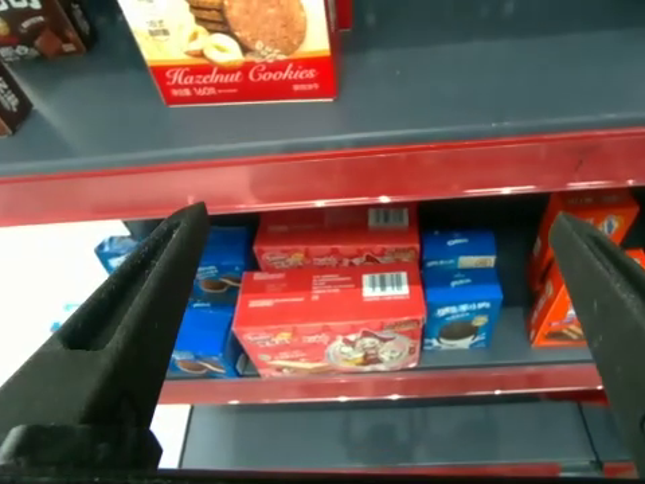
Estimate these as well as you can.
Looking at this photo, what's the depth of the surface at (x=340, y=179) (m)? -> I'd say 0.315m.
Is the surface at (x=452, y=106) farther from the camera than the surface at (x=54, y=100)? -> nope
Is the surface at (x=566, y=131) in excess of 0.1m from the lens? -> yep
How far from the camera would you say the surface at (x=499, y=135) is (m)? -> Roughly 0.293m from the viewpoint.
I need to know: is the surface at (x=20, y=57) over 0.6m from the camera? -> nope
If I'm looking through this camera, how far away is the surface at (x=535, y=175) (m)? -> 0.298m or so.
